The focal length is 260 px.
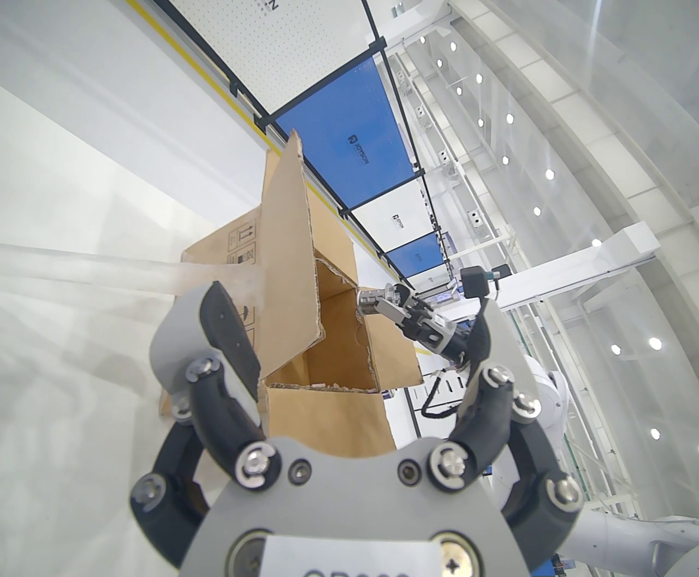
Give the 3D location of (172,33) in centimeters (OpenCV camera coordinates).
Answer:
(-111.9, -155.9, 144.1)

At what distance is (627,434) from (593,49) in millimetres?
7545

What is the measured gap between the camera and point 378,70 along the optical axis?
195.4 cm

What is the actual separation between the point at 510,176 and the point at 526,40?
2820mm

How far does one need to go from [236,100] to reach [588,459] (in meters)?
8.789

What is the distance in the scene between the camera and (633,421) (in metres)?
5.015

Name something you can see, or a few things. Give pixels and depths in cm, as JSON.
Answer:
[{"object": "box", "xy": [327, 416], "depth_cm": 31.6}]

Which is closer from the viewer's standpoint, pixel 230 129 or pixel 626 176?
pixel 230 129

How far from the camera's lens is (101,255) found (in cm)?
29.4

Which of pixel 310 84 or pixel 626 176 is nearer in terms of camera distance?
pixel 310 84

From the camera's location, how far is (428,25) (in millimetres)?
5477

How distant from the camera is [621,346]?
201.75 inches

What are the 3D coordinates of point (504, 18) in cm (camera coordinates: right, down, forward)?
(326.0, -591.8, 512.5)

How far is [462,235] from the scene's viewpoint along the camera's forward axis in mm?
6359

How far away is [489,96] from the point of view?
235.77 inches

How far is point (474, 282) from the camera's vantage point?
0.336 meters

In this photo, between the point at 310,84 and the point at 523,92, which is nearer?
the point at 310,84

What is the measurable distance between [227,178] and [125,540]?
1676 millimetres
